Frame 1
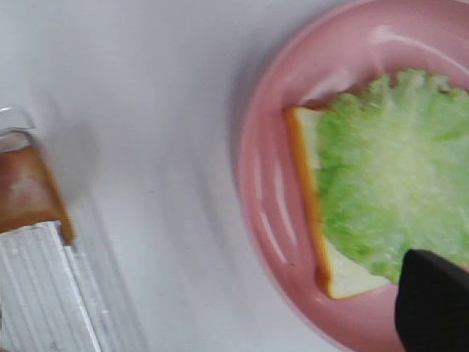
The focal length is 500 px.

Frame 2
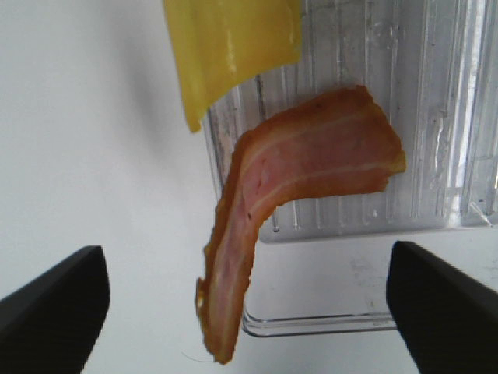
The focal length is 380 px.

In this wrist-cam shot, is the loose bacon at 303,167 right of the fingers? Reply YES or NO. YES
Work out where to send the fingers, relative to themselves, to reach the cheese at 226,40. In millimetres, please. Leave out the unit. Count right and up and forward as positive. -6, +68, +23
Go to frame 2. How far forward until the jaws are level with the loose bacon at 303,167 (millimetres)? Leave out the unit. 55
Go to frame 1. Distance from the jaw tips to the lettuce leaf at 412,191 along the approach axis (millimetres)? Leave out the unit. 154
